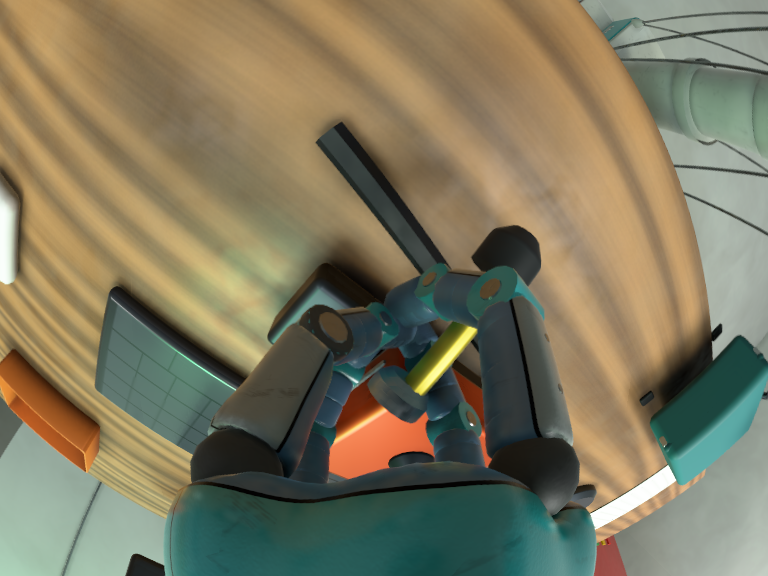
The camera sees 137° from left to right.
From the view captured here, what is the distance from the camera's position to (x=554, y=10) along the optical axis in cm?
10.2

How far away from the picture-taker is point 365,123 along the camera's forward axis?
0.451 ft

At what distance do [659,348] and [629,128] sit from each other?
20.7 cm

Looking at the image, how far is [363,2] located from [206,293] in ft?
0.610

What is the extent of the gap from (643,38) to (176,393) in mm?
1139

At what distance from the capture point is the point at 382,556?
0.076ft

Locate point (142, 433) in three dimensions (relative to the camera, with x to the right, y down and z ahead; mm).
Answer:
(-287, 173, 279)

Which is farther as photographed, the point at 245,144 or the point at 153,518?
the point at 153,518

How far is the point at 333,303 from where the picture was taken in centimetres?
15.8

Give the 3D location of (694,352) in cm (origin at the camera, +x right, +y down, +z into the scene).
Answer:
(33.5, 7.0, 22.7)

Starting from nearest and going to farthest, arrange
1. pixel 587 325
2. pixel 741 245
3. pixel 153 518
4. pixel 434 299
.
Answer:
pixel 434 299 → pixel 587 325 → pixel 153 518 → pixel 741 245

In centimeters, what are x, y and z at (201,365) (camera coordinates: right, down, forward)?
(-12.8, 5.5, 19.7)

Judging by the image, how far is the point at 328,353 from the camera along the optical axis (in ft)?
0.232

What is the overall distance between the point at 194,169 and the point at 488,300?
0.160m

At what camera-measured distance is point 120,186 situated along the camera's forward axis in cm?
14.4

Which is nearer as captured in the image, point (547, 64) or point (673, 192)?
point (547, 64)

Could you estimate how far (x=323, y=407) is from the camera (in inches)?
4.19

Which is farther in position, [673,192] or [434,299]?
[673,192]

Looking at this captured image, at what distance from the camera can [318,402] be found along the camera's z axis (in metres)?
0.062

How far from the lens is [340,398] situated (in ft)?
0.364

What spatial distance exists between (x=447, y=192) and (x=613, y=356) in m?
0.202

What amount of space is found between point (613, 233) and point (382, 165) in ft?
0.485

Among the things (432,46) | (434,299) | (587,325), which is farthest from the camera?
(587,325)
